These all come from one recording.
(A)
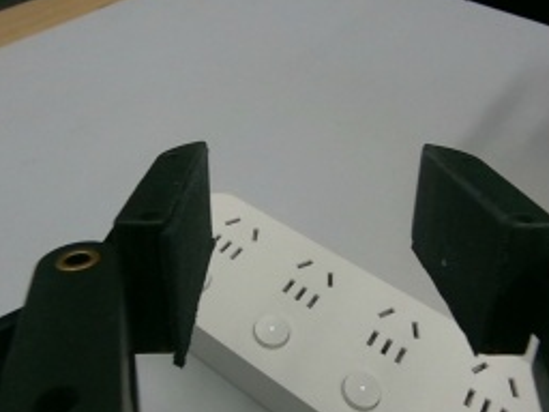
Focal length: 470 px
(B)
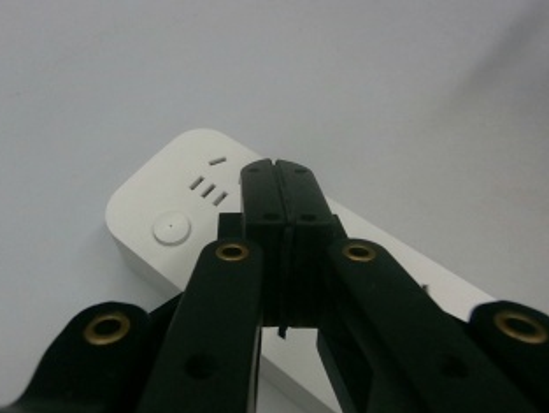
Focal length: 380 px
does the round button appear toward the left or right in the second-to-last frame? right
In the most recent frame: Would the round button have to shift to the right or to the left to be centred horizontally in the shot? right
